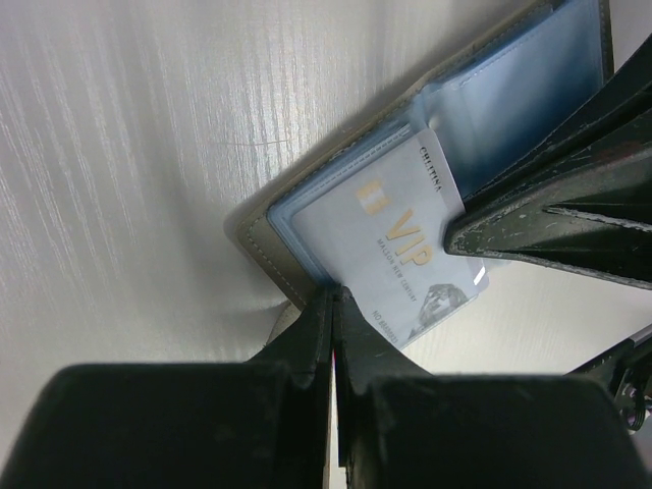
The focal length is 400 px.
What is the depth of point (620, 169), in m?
0.122
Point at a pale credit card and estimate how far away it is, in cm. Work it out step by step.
Pixel: (374, 228)
Opposite edges: (343, 283), (462, 204)
Size in the image = sqrt((462 - 343)**2 + (283 - 204)**2) = 143 px
Physical size ~ 5.2 cm
Distance from the camera = focal length * physical size / size in the image = 400 * 5.2 / 143 = 14.5 cm
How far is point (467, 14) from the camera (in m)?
0.137
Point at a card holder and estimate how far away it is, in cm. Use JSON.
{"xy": [499, 97], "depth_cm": 13.9}
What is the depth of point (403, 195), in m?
0.136
